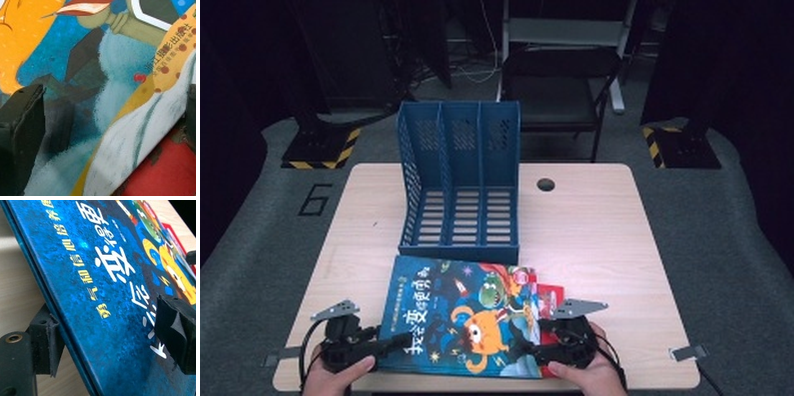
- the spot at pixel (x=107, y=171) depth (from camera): 9.0 cm
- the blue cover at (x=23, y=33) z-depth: 12.6 cm
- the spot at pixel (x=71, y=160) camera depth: 9.4 cm
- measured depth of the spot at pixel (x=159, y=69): 9.9 cm
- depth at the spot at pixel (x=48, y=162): 9.6 cm
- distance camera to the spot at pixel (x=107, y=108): 9.8 cm
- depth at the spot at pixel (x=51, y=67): 11.1 cm
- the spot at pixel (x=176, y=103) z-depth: 9.3 cm
